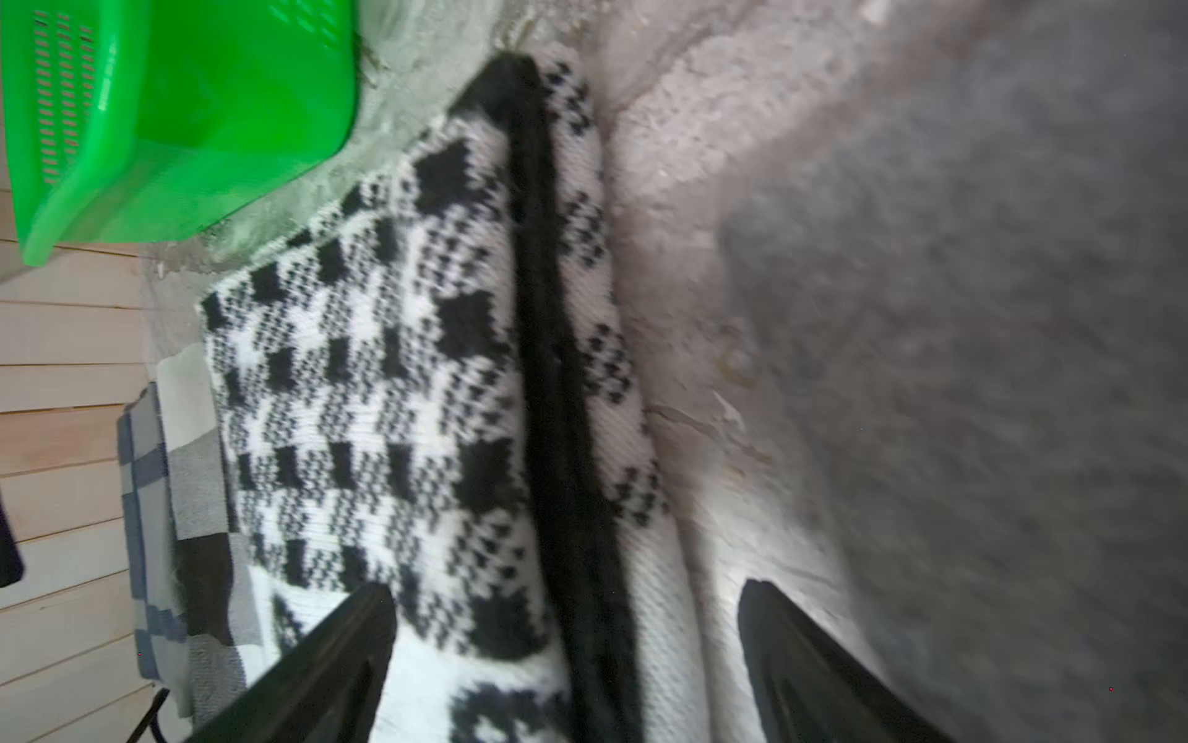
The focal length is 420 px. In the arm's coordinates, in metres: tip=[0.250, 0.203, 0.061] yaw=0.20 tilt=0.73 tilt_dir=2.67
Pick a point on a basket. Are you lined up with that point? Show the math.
Basket: at (175, 104)
Where the gripper would land if lowered vertically: (629, 563)
Offset right in the picture ≈ -0.178 m
Offset up in the picture ≈ 0.145 m
Picture right, in the arm's axes = (cos(yaw), sin(yaw)) = (cos(0.20), sin(0.20)) = (0.980, 0.199)
Picture up, in the arm's axes = (-sin(yaw), cos(yaw)) = (-0.199, 0.980)
Move = offset right × picture right + offset up × picture up = -0.178 × (0.980, 0.199) + 0.145 × (-0.199, 0.980) = (-0.203, 0.107) m
New position = tip + move = (0.250, 0.203) + (-0.203, 0.107) = (0.047, 0.310) m
Length of the move = √((-0.203)² + 0.107²) = 0.229 m
Lined up (within 0.02 m)? 0.229 ≥ 0.02, so no
